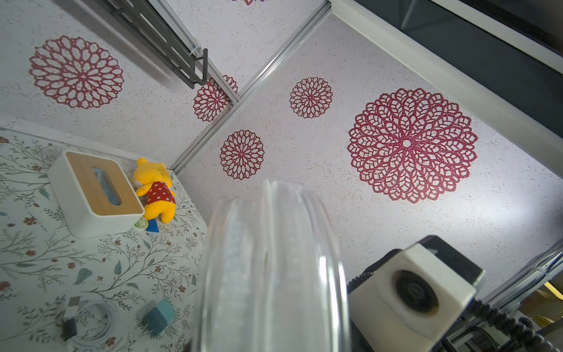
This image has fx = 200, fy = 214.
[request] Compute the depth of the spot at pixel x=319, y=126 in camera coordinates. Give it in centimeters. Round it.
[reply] Around 79 cm.
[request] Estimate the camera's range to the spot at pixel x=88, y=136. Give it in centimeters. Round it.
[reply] Around 57 cm.
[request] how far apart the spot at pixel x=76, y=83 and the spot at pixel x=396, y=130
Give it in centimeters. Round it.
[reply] Around 96 cm.
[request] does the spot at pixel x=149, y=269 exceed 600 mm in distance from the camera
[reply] No.
